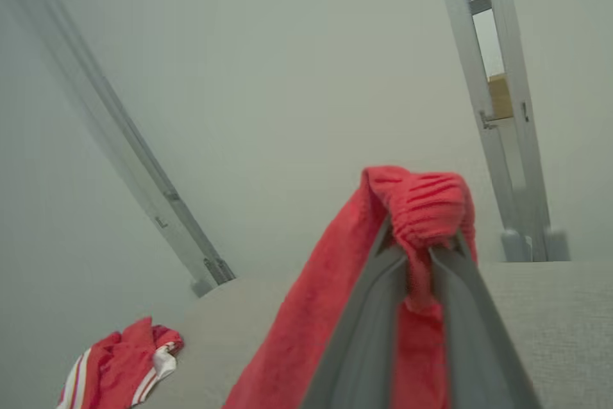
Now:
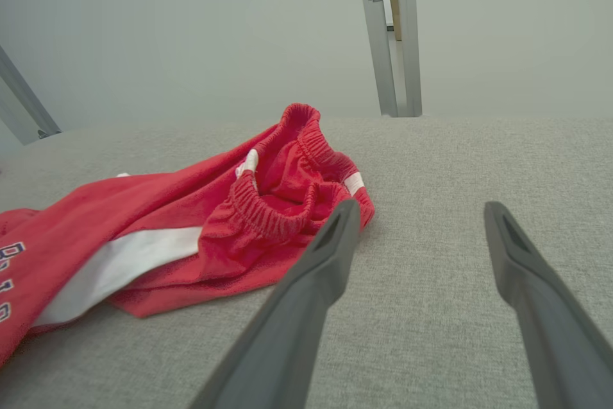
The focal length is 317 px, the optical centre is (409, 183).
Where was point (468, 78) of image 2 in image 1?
[604, 193]
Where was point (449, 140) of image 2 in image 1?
out of view
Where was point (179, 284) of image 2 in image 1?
out of view
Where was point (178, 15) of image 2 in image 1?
[314, 163]
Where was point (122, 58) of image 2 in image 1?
[269, 199]
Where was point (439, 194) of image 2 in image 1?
out of view
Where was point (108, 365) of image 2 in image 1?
out of view
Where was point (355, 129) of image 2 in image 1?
[511, 309]
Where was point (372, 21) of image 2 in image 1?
[489, 150]
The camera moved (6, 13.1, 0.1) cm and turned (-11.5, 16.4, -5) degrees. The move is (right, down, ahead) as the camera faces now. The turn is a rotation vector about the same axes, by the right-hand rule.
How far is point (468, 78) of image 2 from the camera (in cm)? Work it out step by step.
Match in image 1: (604, 193)
Lens distortion: small
Without the rotation = (604, 193) rotated by (11.5, -16.4, 5) degrees = (497, 143)
Disparity in y = 143 - 78 = 65 px
Pixels from centre = 143 - 183 = -40 px
Depth = (focal length * move down - pixels from centre * move ahead) / disparity = (317 * 13.1 - (-40) * 0.1) / 65 = (4152.7 - (-4)) / 65 = 4156.7 / 65 = 63.9 cm
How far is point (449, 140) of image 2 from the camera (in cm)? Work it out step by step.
Match in image 1: out of view, so can't triangulate
Depth by eye ≈ 33.0 cm
